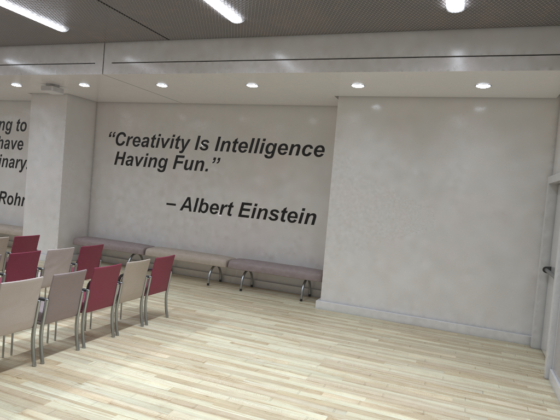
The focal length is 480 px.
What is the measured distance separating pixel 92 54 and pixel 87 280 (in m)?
3.88

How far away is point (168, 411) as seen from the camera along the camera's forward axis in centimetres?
400

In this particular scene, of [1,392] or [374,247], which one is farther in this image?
[374,247]

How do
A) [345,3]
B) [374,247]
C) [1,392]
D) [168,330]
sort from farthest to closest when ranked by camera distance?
[374,247] → [168,330] → [345,3] → [1,392]

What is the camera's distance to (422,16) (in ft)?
18.1

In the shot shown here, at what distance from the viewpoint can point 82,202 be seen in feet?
35.0

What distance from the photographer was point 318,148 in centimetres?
895

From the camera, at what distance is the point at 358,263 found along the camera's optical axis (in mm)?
7831

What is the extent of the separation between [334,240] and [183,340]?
315 centimetres

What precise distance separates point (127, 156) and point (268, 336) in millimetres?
5964

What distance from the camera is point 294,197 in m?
9.12

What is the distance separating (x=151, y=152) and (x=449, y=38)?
6559mm

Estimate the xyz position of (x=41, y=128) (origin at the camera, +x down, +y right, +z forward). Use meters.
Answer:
(-1.72, -5.04, 10.24)

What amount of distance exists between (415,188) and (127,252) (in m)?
6.32

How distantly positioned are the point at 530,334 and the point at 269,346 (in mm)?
3877

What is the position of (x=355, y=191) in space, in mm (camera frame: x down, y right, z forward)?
(-312, 1224, 7837)

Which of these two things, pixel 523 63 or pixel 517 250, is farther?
pixel 517 250

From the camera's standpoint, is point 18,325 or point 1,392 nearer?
point 1,392

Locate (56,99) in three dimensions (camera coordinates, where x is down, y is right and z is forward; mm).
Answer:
(-2302, -4660, 10092)

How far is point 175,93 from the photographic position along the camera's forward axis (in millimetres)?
8907

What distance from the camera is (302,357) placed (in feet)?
18.3

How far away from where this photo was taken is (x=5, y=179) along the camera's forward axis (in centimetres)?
1179

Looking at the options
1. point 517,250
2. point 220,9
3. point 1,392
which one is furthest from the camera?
point 517,250
